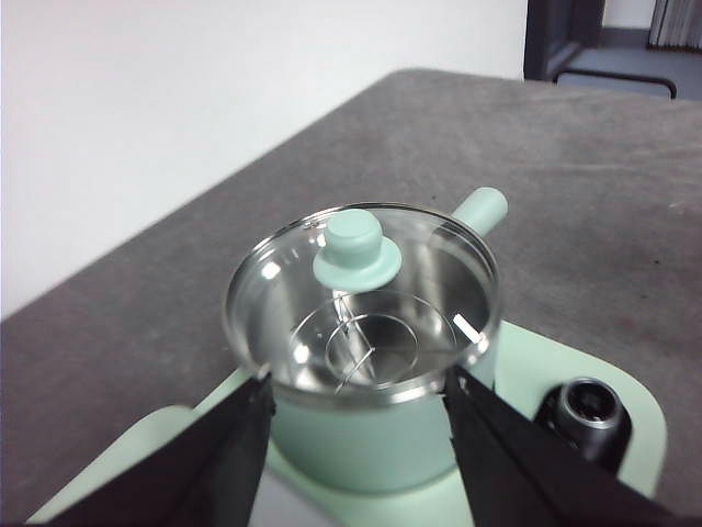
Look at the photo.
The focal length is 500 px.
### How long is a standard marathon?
A standard marathon is about 42.2 kilometres long.

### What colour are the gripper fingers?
Black

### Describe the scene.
A small mint-green pot with a clear glass lid sits on a pale green base on a dark grey surface. Two black gripper fingers reach in from the bottom of the picture. A white area fills the upper left, and a dark object is partly visible at the top right.

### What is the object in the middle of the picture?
It is a cooking pot with a glass lid.

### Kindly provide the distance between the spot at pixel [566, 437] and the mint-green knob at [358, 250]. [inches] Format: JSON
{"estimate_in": 6}

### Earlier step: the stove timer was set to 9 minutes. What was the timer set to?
The timer was set to 9 minutes.

